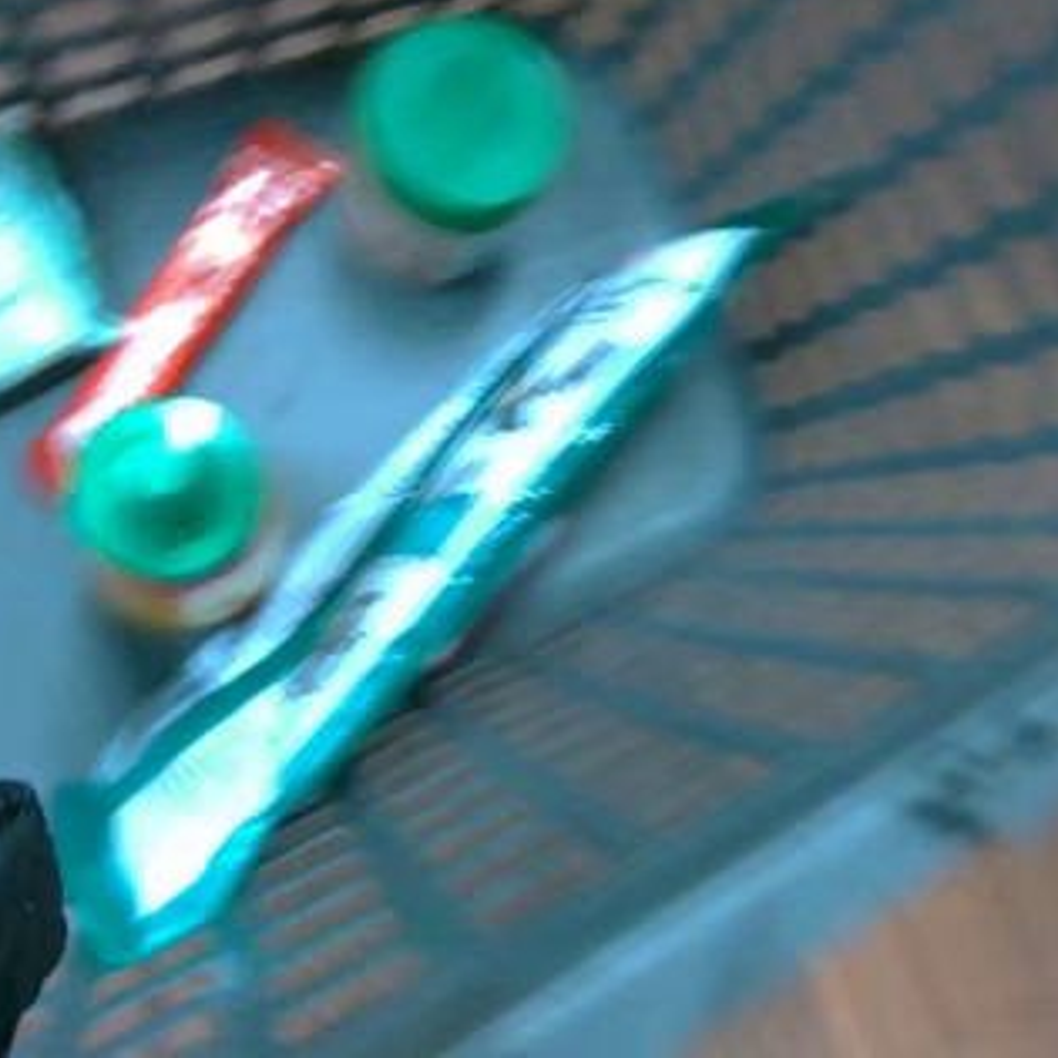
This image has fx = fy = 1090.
Query: Give the depth of the green lid at pixel (458, 99) relative to the camera. Reply in plain English.
Result: Along the camera's viewing axis, the green lid at pixel (458, 99) is 337 millimetres out.
Query: Hey, how wide's the green lid at pixel (458, 99)? Reply in plain English.
Result: In reality, the green lid at pixel (458, 99) is 65 millimetres wide.
